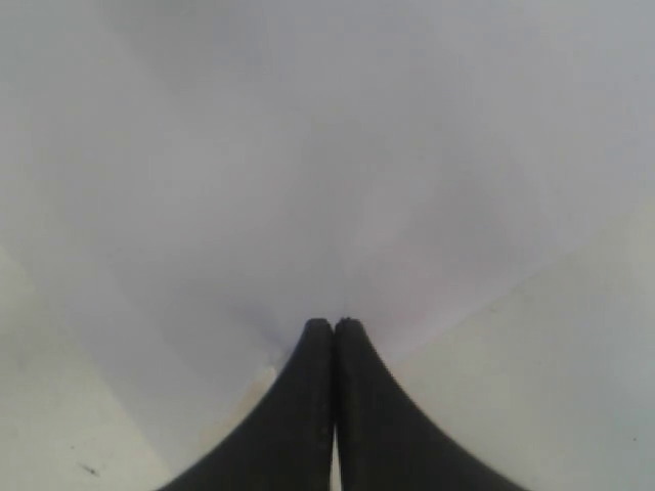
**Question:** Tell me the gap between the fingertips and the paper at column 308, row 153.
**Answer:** Approximately 5 centimeters.

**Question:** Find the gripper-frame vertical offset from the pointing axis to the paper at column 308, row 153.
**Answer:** 4 centimeters up.

